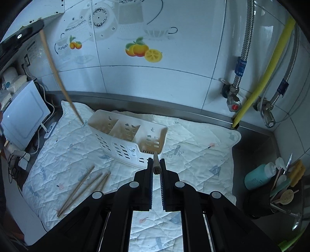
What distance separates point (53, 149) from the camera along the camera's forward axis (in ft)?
1.19

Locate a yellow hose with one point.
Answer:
(271, 66)

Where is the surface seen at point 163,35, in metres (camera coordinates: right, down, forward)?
(0.021, -0.221, 0.207)

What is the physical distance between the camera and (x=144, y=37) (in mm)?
220

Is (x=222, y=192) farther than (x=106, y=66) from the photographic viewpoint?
No

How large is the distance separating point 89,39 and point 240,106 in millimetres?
446

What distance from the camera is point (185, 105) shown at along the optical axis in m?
0.35

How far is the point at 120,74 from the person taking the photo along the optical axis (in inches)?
12.70

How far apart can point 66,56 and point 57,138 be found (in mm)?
348

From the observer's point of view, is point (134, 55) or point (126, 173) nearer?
point (134, 55)

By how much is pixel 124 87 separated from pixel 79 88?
22.6 centimetres

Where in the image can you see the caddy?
(128, 140)

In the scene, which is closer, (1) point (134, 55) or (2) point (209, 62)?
(2) point (209, 62)

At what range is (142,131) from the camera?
0.941 feet

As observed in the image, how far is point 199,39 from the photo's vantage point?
0.632 ft

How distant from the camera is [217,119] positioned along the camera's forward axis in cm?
32.7

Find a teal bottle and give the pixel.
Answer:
[255,176]

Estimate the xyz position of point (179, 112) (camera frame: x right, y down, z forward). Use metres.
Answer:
(0.076, -0.058, 0.350)

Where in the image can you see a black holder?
(271, 201)

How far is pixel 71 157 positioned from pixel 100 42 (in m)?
0.39

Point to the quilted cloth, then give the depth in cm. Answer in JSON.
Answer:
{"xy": [194, 155], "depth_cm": 37.1}

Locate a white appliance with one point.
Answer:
(23, 116)

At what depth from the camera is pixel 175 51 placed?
0.23 metres
